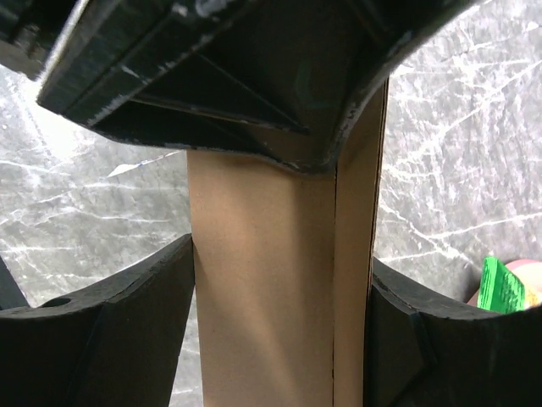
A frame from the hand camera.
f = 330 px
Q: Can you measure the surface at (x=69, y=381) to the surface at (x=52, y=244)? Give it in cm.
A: 26.5 cm
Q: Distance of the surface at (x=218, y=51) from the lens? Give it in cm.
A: 6.6 cm
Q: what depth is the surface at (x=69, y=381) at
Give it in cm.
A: 6.3 cm
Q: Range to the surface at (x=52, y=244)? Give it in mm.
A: 281 mm
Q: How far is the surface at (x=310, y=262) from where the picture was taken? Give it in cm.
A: 14.1 cm
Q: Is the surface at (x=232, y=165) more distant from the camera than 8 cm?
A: yes
